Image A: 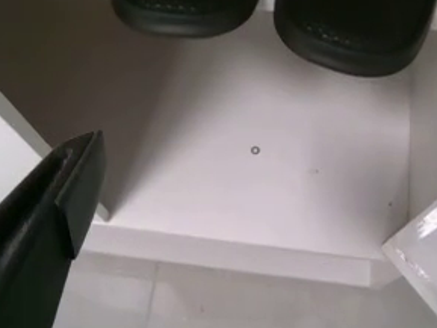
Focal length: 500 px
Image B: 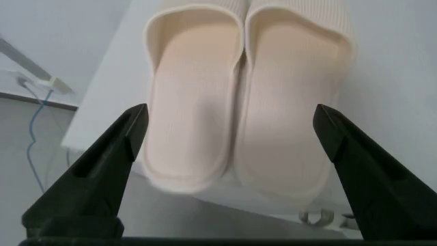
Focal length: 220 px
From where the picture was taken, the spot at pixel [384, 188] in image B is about seven centimetres away.
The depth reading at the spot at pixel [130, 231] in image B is eighty-six centimetres.
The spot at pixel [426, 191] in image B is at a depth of seven centimetres.
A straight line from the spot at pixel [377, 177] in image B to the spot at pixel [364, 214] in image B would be two centimetres long.
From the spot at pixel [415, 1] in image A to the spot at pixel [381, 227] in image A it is twenty-two centimetres.
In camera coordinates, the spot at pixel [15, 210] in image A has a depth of ten centimetres.
